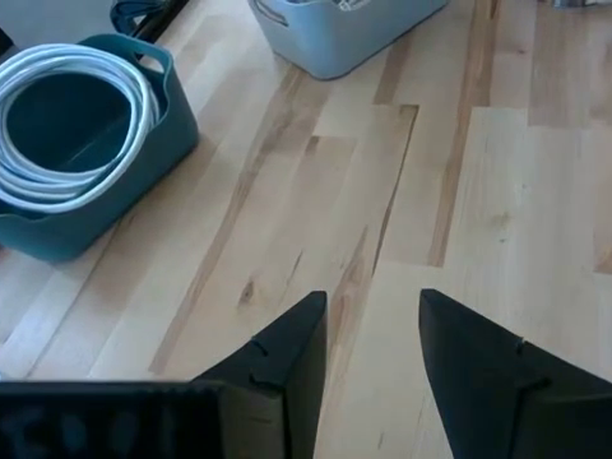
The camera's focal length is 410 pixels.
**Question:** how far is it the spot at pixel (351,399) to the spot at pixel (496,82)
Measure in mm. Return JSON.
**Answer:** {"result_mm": 288}

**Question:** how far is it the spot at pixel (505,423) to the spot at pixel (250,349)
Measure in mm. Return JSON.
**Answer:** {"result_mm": 42}

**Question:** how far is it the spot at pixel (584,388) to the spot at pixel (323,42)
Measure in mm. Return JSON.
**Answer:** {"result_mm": 368}

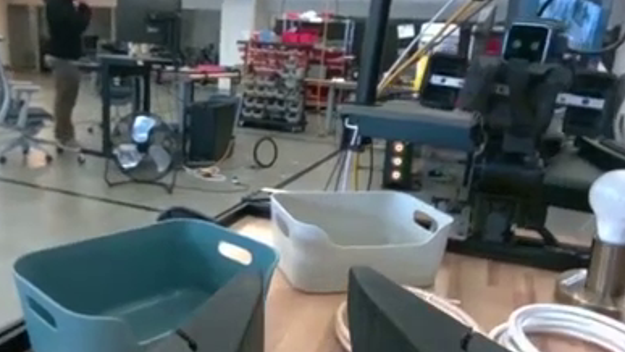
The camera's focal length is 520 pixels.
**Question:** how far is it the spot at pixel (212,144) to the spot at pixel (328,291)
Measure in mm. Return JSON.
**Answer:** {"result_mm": 3322}

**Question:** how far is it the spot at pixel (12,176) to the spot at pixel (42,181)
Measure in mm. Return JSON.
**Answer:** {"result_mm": 247}

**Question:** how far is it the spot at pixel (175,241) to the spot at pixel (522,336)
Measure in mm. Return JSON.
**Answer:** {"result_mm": 326}

